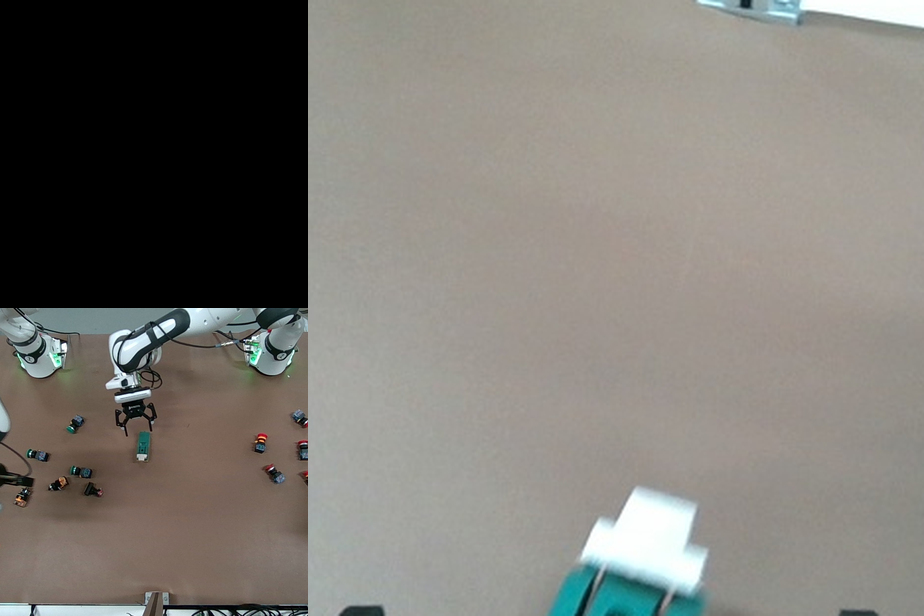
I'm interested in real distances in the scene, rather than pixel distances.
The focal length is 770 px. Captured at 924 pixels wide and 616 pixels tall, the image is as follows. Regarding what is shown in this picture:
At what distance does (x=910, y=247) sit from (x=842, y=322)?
3.00 inches

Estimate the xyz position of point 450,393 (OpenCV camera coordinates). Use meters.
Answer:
(-0.073, 0.039, 0.343)

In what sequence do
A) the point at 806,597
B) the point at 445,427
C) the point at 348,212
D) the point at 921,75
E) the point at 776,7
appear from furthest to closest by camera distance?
the point at 776,7 > the point at 921,75 > the point at 348,212 > the point at 445,427 > the point at 806,597

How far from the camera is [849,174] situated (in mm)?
463

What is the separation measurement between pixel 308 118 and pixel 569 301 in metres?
0.242

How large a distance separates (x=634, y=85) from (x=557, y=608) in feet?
1.309

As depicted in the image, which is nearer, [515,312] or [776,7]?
[515,312]

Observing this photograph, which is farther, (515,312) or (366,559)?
(515,312)

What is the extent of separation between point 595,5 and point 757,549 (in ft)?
1.599

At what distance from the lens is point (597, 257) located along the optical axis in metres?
0.410

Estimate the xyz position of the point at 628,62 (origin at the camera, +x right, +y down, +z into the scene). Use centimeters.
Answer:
(1.0, -17.5, 56.3)

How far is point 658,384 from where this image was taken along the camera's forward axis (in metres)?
0.347

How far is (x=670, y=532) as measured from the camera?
0.242 meters

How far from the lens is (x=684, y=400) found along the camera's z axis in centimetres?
34.0

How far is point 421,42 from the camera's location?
0.584 m

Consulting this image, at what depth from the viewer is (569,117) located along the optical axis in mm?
509

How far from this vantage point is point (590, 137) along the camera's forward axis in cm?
49.2

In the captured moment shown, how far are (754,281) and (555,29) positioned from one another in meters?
0.309

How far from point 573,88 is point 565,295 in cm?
20.6

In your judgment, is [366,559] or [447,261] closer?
[366,559]

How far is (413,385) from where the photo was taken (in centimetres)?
34.7

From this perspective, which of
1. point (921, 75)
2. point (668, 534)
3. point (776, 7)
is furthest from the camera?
point (776, 7)

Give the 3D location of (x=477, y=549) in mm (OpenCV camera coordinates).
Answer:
(-53, 92, 288)
